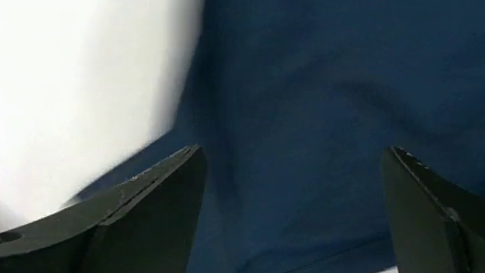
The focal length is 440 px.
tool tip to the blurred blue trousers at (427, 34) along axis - 10.9 cm
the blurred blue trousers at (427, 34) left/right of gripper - Right
